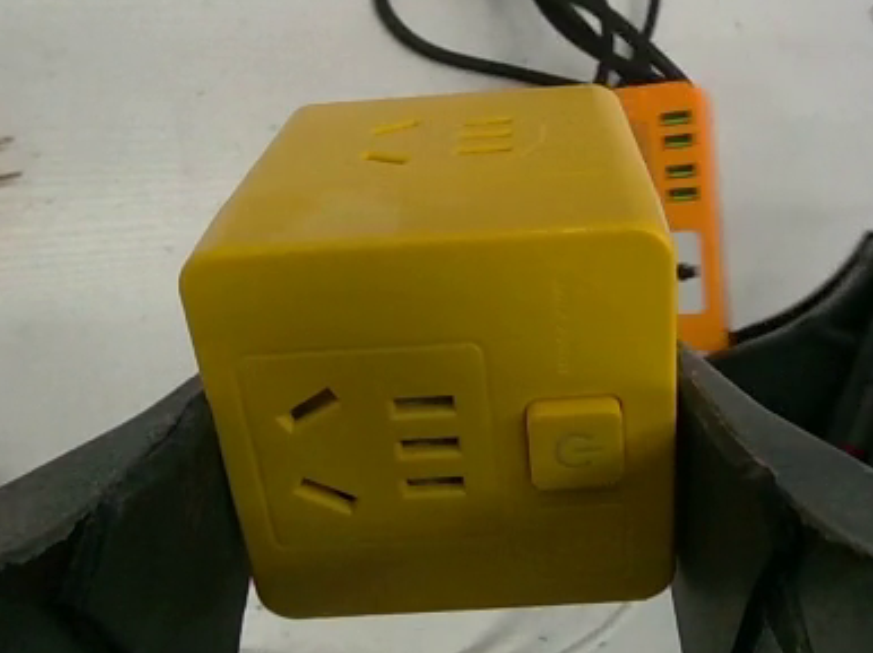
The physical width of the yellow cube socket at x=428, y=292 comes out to 2 inches.
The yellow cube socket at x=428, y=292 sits 4 inches from the camera.
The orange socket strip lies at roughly 14 inches from the camera.
